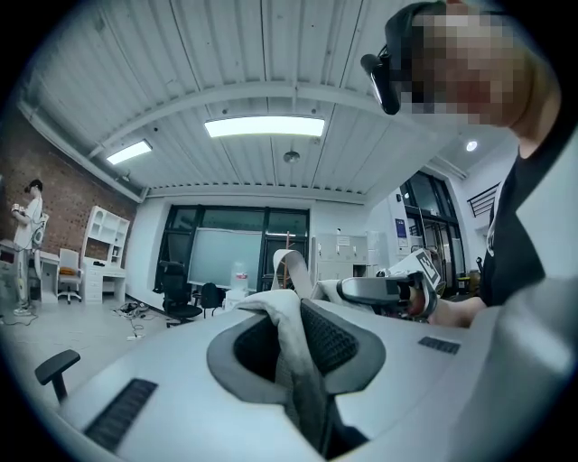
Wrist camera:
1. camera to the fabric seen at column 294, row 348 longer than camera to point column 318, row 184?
nope
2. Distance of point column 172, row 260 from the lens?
2.81 m
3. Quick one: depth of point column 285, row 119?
1.08 m
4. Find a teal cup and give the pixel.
I can't tell, because I don't see any teal cup.
